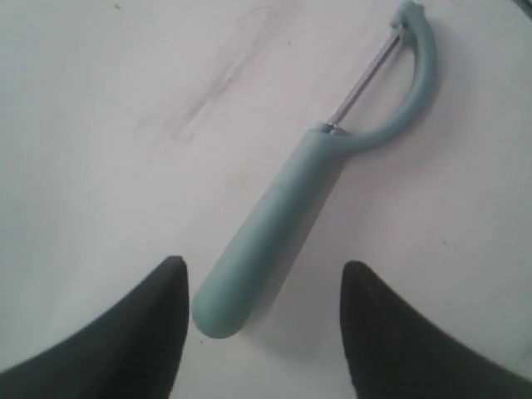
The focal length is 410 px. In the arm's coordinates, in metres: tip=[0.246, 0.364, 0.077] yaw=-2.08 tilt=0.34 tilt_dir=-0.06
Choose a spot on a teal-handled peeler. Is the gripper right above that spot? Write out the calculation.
Teal-handled peeler: pixel (282, 224)
Going straight down, the gripper lands at: (284, 257)
Offset right in the picture ≈ -0.001 m
Offset up in the picture ≈ 0.013 m
Picture right, in the arm's axes = (cos(yaw), sin(yaw)) = (cos(-2.08), sin(-2.08)) = (-0.487, -0.873)
Picture up, in the arm's axes = (-sin(yaw), cos(yaw)) = (0.873, -0.487)
Move = offset right * picture right + offset up * picture up = -0.001 * (-0.487, -0.873) + 0.013 * (0.873, -0.487) = (0.012, -0.005) m
New position = tip + move = (0.246, 0.364) + (0.012, -0.005) = (0.258, 0.359) m
Length of the move = sqrt(0.012^2 + (-0.005)^2) = 0.013 m
Lined up (within 0.02 m)? 0.013 < 0.02, so yes
